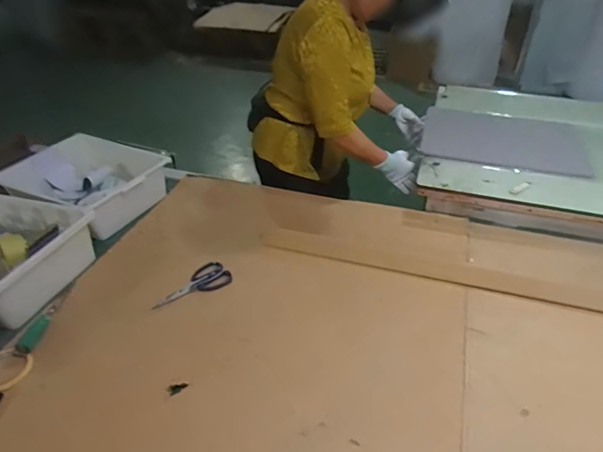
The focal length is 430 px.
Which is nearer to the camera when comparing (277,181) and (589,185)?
(589,185)

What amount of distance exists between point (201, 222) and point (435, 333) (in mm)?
670

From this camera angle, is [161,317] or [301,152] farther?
[301,152]

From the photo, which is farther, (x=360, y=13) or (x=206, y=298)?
(x=360, y=13)

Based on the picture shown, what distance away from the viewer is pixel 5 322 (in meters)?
0.934

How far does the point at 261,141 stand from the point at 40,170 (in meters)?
0.666

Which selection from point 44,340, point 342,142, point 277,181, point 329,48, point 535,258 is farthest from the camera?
point 277,181

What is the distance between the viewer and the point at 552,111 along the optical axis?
1760 mm

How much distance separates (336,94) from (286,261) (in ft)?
1.695

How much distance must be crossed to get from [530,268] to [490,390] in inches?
15.14

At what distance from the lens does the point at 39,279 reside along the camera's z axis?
98.1 cm

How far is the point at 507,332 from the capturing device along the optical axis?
85.5 cm

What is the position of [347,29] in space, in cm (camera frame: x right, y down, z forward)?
(12.7, -53.4, 117.2)

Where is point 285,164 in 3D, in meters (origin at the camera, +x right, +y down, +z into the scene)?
(-0.049, -0.200, 1.401)

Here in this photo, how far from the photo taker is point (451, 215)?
1.166 meters

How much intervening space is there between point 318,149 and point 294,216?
286 mm

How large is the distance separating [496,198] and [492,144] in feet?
1.724

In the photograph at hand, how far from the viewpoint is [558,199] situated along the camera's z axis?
3.632ft

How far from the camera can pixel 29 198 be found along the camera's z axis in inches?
44.76

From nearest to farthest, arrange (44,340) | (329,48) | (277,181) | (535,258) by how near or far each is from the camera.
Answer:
(44,340)
(535,258)
(329,48)
(277,181)

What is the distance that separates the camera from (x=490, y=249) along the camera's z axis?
3.514 feet

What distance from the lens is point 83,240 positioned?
1.035 m

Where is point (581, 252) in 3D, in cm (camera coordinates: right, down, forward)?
(71.7, 6.7, 105.6)
